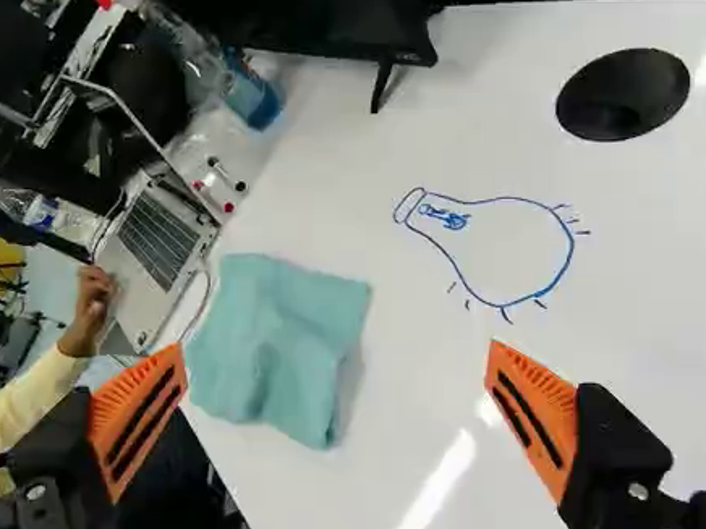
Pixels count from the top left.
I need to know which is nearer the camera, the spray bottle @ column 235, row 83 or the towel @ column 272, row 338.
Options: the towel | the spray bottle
the towel
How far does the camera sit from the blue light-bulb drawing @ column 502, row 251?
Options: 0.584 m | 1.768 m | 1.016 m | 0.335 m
0.335 m
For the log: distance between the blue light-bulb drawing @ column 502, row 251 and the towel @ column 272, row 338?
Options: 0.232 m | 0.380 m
0.232 m
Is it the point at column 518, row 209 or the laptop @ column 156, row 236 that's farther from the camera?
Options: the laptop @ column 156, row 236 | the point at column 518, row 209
the laptop @ column 156, row 236
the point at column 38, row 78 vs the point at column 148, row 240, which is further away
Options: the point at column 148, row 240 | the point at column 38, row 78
the point at column 38, row 78
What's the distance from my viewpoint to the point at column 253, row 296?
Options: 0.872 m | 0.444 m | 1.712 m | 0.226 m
0.444 m
